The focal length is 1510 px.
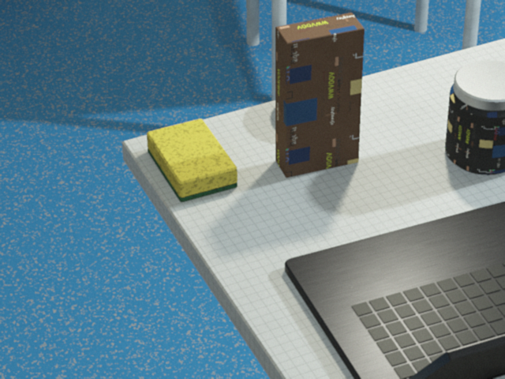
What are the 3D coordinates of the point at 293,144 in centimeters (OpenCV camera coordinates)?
(4.5, -5.0, 166.3)

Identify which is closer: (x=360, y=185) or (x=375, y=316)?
(x=375, y=316)

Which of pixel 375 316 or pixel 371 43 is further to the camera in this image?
pixel 371 43

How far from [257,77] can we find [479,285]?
1762 mm

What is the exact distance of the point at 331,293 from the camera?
1517 millimetres

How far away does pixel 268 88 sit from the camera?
320.8 centimetres

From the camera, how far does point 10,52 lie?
3.328 m

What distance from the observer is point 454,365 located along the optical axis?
124.7 cm

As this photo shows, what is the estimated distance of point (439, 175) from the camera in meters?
1.691

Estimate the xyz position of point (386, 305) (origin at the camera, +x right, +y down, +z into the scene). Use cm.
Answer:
(13.3, 11.6, 150.0)

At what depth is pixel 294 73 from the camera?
5.271ft

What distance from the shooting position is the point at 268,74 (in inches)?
127.93

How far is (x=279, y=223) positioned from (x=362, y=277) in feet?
0.438

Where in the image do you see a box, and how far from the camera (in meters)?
(318, 94), 1.634 meters

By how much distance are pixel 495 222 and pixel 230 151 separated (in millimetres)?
320

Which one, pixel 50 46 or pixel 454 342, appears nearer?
pixel 454 342

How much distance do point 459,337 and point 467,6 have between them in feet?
5.078

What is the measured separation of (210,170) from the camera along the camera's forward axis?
1.654 meters
